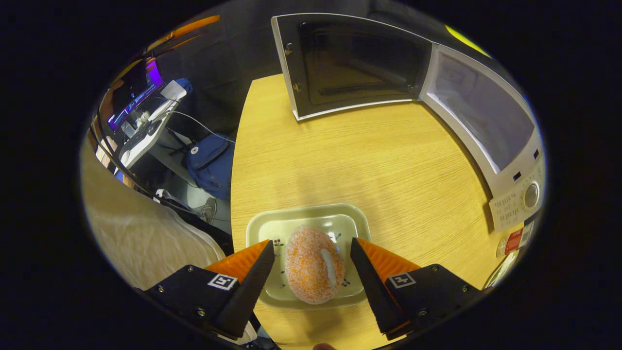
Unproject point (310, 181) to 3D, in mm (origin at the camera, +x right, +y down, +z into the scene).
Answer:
(0, 4, 210)

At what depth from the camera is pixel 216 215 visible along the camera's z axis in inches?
27.32

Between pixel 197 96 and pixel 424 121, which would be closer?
pixel 424 121

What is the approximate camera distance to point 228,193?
59.8 centimetres

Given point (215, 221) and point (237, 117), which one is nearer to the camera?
point (215, 221)

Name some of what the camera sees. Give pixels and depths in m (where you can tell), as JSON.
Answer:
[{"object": "microwave", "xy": [481, 121]}, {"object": "wooden table", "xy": [369, 160], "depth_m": 0.220}, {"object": "orange sugared donut", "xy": [315, 265]}, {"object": "pale square plate", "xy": [272, 226], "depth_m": 0.181}, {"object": "lit monitor", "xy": [136, 92]}, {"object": "blue backpack", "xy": [209, 160], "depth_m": 0.601}]

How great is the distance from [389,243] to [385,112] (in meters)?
0.285

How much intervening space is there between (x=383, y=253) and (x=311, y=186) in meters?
0.130

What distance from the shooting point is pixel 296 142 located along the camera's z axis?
24.9 cm

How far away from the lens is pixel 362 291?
12.8 cm

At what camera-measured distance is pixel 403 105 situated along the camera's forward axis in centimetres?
29.4

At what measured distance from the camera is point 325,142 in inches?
9.64

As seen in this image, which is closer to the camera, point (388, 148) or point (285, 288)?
point (285, 288)

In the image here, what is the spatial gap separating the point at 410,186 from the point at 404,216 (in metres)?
0.051

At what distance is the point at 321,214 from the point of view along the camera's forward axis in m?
0.181

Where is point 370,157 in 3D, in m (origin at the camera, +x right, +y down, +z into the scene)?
(0.089, -0.037, 0.223)

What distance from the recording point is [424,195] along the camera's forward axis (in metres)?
0.182
